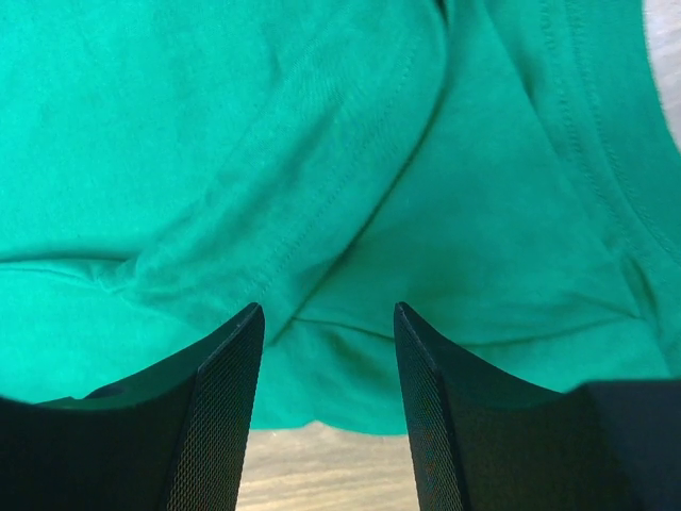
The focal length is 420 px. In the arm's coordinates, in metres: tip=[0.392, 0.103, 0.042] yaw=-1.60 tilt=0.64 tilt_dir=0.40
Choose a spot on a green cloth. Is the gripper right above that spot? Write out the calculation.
Green cloth: pixel (327, 162)
Going straight down, the gripper lands at: (345, 289)
Offset right in the picture ≈ -0.005 m
Offset up in the picture ≈ 0.051 m
Picture right, in the arm's axes = (cos(yaw), sin(yaw)) = (cos(-1.60), sin(-1.60)) = (-0.029, -1.000)
Picture up, in the arm's axes = (-sin(yaw), cos(yaw)) = (1.000, -0.029)
Move = offset right × picture right + offset up × picture up = -0.005 × (-0.029, -1.000) + 0.051 × (1.000, -0.029) = (0.051, 0.004) m
New position = tip + move = (0.392, 0.103) + (0.051, 0.004) = (0.443, 0.107) m
Length of the move = √(0.051² + 0.004²) = 0.051 m
Lined up (within 0.02 m)? 0.051 ≥ 0.02, so no
